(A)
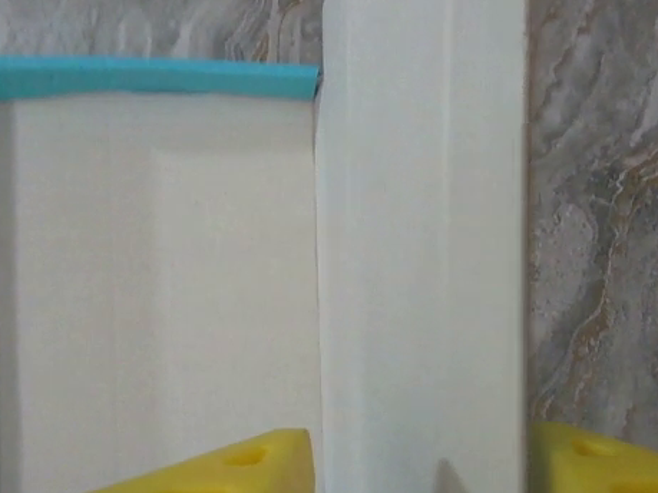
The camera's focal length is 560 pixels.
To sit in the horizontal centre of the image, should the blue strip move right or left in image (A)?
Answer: Right.
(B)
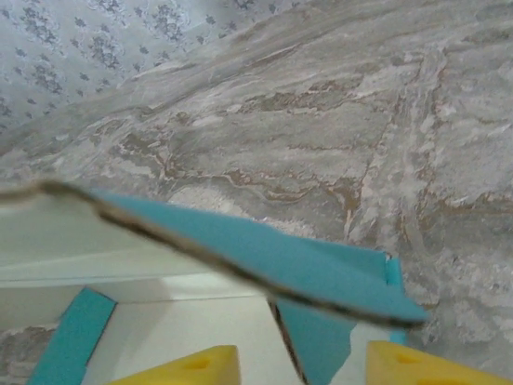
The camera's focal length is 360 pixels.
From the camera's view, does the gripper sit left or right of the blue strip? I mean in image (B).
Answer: Right.
